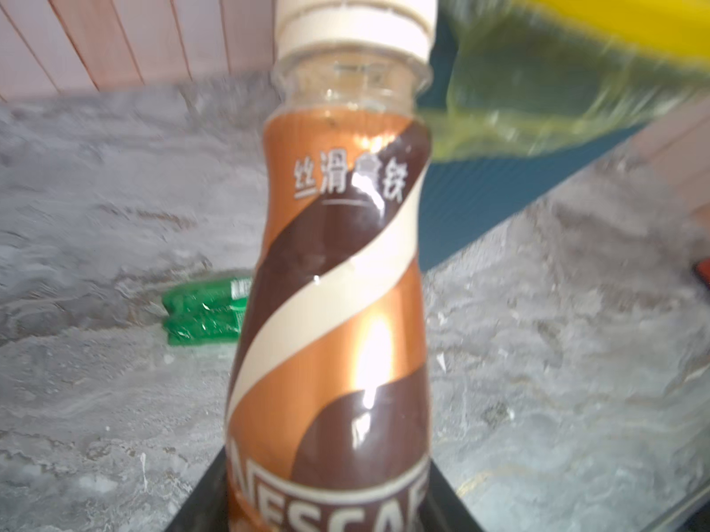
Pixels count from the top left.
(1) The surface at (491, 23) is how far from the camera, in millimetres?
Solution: Somewhere near 124 mm.
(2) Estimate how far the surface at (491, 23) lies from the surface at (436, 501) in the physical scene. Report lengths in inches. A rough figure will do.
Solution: Around 6 in.
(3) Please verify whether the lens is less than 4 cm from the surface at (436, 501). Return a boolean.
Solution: False
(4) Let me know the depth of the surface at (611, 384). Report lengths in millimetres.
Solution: Depth: 416 mm.
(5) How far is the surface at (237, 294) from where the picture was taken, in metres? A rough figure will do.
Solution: Maybe 0.29 m.
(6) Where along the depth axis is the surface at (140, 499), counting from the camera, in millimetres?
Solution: Close to 243 mm.
